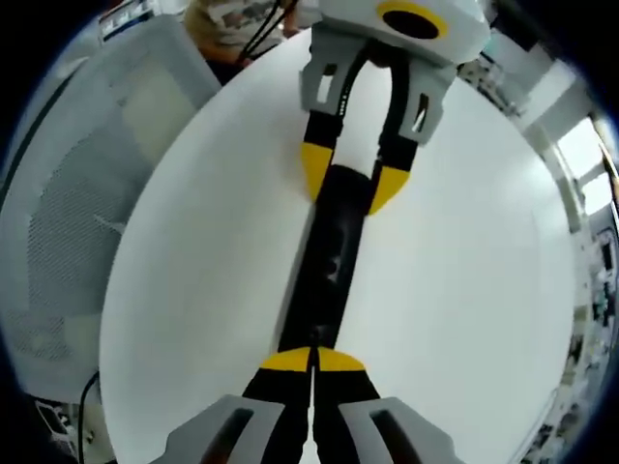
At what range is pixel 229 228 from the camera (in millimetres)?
150

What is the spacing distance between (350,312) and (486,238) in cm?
19.9

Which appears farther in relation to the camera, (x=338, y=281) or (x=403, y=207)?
(x=403, y=207)

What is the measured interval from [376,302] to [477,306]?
0.130 metres

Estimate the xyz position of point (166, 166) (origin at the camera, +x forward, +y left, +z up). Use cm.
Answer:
(15.7, 14.5, 8.2)

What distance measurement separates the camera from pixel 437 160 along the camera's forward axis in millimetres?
197

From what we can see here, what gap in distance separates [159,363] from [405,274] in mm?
226

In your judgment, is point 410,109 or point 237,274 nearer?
point 410,109

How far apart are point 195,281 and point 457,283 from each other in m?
0.235

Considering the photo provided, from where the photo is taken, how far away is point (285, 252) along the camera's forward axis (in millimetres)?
151

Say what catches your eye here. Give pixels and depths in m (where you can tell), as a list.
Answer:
- mesh chair (87,193)
- white counter (464,290): 0.162 m
- remote (329,261): 0.136 m

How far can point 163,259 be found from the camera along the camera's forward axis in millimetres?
138

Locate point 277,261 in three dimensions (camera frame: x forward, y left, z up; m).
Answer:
(0.149, 0.025, -0.010)

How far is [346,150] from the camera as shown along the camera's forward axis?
0.181m

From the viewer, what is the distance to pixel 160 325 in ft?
0.411

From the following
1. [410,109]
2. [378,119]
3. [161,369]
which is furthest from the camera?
[378,119]

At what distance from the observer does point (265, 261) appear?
0.148 m

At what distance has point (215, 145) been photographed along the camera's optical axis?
16.7 centimetres
